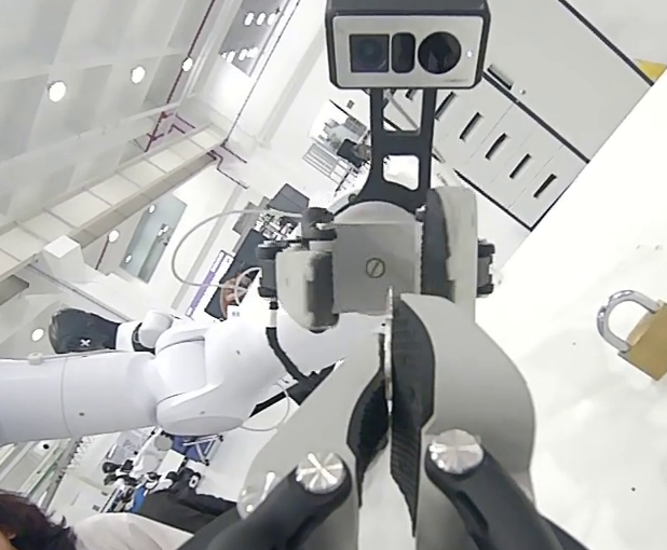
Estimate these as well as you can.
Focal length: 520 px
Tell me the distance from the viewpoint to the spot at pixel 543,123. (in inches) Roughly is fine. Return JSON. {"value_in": 85}
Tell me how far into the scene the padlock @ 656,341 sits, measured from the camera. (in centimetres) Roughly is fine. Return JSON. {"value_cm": 31}
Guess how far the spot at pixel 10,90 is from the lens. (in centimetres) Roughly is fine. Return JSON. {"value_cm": 445}
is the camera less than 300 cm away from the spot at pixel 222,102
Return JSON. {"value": false}
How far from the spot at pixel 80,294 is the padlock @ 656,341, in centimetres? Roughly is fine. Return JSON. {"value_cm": 548}
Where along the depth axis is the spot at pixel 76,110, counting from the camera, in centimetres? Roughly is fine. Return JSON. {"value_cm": 535}
